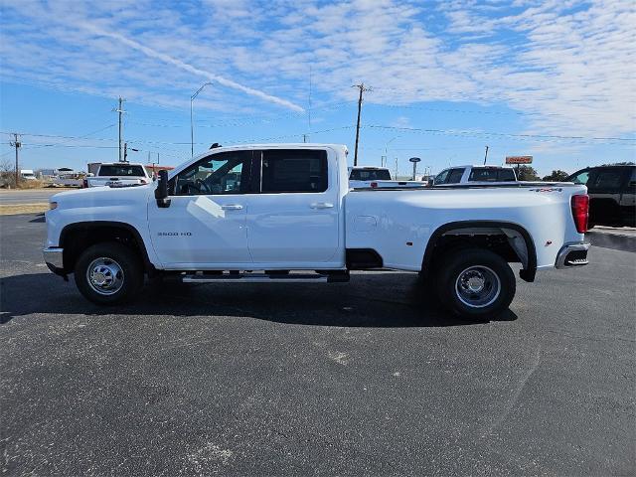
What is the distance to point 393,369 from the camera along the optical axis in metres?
3.95

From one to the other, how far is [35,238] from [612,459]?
511 inches

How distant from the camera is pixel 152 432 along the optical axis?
2973mm

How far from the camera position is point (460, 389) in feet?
11.8

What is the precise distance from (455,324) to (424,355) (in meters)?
1.08

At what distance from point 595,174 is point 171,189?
512 inches

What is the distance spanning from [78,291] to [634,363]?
22.3 ft

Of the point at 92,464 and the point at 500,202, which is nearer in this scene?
the point at 92,464

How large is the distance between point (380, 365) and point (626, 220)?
12.7m

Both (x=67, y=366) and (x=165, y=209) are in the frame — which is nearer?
(x=67, y=366)

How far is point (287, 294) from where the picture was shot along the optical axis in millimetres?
6391

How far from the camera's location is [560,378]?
12.6ft

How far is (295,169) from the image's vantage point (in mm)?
5598

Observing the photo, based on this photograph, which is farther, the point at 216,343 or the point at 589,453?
the point at 216,343

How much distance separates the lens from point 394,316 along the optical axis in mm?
5422

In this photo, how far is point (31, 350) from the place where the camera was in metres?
4.29

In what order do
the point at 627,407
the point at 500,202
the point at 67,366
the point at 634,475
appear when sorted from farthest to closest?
the point at 500,202 → the point at 67,366 → the point at 627,407 → the point at 634,475

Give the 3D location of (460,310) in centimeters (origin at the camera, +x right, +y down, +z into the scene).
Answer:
(165, 83, 525)

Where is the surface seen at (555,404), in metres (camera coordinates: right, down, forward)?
(1.77, 1.24, 3.38)

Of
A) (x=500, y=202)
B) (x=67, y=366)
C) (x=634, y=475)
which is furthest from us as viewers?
(x=500, y=202)

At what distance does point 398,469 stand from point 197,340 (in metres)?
2.61

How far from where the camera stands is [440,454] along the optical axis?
277 cm

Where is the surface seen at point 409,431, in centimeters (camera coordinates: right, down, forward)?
(61, 128, 300)
